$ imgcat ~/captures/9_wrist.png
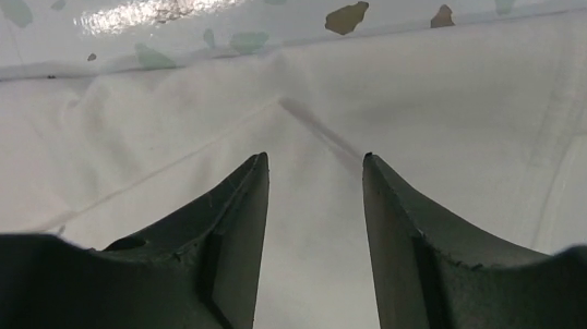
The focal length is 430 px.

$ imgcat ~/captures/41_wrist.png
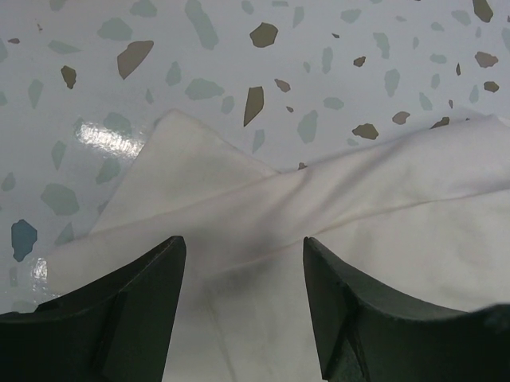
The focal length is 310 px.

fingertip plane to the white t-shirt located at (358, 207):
4.7 centimeters
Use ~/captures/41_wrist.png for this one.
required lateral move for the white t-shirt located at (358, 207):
Right
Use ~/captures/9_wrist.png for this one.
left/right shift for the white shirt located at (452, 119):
Right by 5.9 centimeters
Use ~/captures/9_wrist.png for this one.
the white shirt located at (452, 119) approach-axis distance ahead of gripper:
3.5 centimeters
